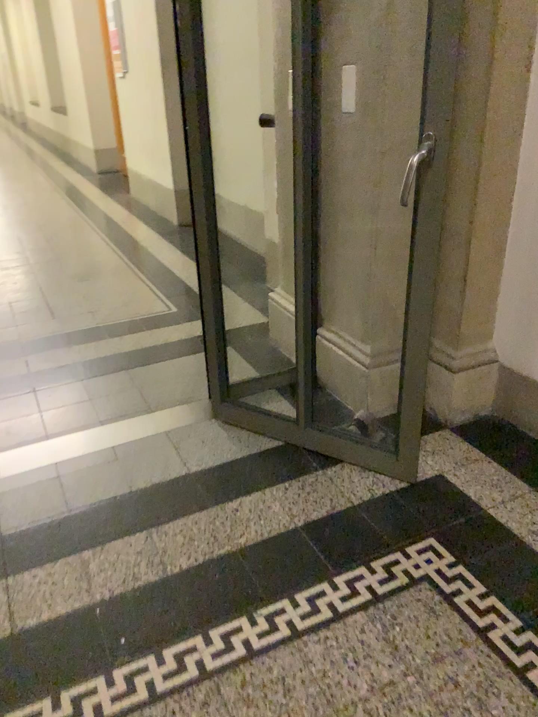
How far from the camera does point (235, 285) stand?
376 centimetres

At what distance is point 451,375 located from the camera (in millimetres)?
2223

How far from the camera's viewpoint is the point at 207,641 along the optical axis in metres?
1.43

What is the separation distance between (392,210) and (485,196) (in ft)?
1.00

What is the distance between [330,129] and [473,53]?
0.49 meters

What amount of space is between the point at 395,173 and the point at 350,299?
48cm

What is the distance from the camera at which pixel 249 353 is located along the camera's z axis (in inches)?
112

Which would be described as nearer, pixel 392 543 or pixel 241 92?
pixel 392 543

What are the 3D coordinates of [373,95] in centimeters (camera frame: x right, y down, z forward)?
(34, -82, 191)

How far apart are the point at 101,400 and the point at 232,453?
0.70 metres

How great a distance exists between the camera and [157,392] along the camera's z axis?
256cm

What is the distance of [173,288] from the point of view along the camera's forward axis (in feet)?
12.7

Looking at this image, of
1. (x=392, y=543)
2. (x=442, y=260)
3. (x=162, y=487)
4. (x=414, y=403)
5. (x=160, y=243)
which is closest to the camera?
(x=392, y=543)

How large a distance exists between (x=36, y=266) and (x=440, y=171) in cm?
326

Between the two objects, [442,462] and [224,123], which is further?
[224,123]

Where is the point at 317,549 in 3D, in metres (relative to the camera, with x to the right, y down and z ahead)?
(0.14, 0.57, 1.70)

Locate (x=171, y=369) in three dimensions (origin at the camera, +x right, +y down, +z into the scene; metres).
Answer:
(-0.45, 0.09, 2.74)

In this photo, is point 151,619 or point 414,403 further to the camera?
point 414,403

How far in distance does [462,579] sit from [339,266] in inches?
44.8

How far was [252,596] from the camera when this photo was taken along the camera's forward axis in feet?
5.11

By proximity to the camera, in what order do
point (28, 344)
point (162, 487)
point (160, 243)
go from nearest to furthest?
1. point (162, 487)
2. point (28, 344)
3. point (160, 243)

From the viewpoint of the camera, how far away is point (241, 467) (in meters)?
2.06

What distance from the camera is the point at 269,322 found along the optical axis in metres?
2.96
